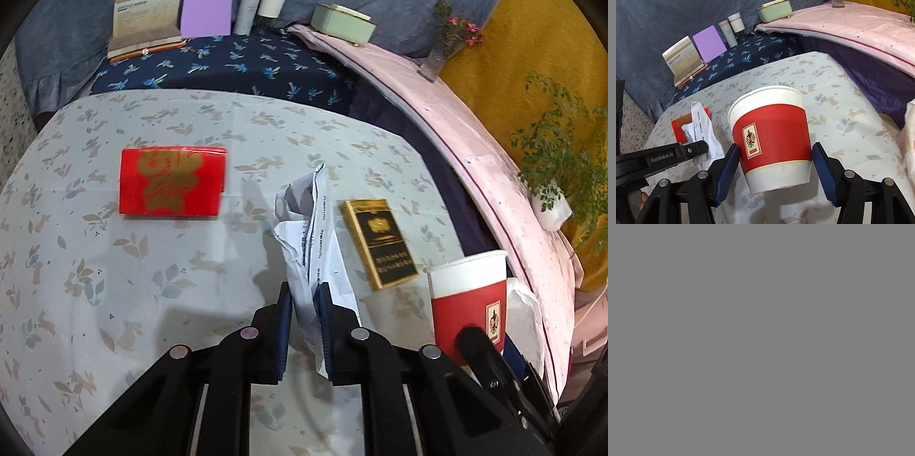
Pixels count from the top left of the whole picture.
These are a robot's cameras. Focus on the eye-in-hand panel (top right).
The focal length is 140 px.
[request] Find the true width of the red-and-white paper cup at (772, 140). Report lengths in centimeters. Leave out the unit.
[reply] 6.3
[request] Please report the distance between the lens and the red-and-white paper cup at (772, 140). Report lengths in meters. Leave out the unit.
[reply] 0.108
